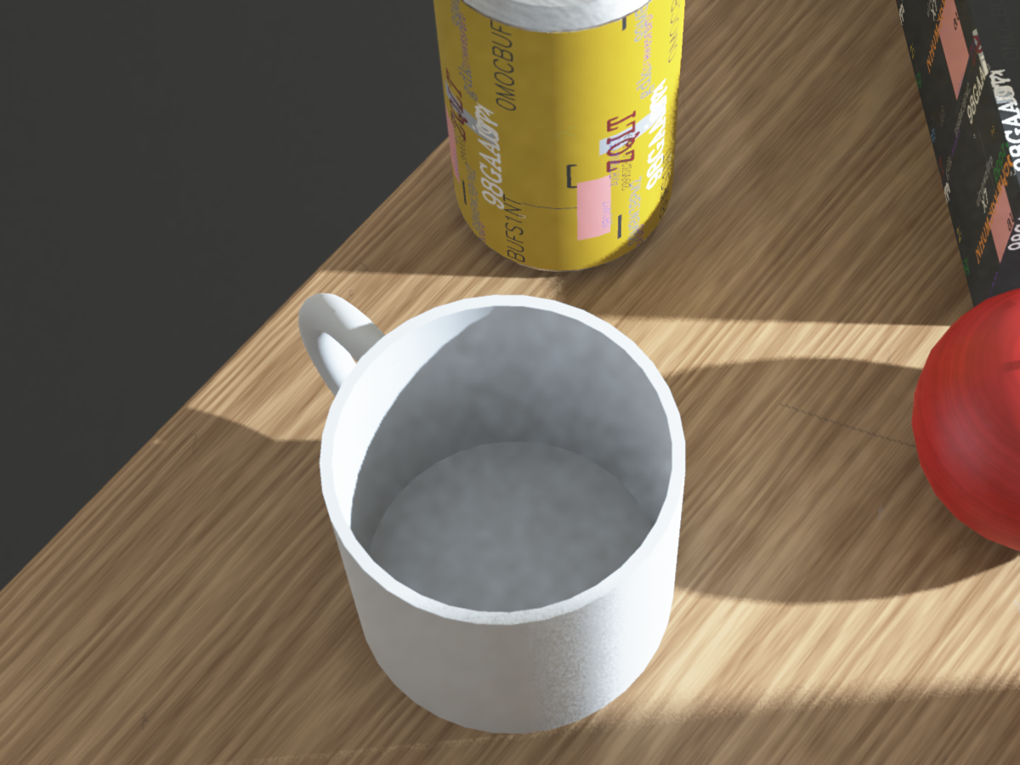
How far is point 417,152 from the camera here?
143.1 centimetres

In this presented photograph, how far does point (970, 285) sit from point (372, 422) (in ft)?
0.617

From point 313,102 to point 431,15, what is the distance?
0.117m

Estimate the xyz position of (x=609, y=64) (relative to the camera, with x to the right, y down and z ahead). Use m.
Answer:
(0.025, -0.080, 0.493)

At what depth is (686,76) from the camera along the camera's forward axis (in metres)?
0.614

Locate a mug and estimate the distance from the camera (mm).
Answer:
[501,502], 544 mm

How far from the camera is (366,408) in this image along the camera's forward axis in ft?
1.611

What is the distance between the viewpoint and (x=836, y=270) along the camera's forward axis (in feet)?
1.901

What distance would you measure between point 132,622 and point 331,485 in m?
0.103

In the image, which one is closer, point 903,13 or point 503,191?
point 503,191

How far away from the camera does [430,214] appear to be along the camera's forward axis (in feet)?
1.948

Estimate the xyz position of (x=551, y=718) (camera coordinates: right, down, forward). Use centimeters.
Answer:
(1.1, 8.7, 50.9)

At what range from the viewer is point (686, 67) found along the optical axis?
0.616 meters

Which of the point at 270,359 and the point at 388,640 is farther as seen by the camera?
the point at 270,359

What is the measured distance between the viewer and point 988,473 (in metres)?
0.493

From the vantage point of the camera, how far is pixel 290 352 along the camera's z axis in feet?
1.881

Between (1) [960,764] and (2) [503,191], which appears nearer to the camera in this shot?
(1) [960,764]

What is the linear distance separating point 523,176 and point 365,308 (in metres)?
0.072
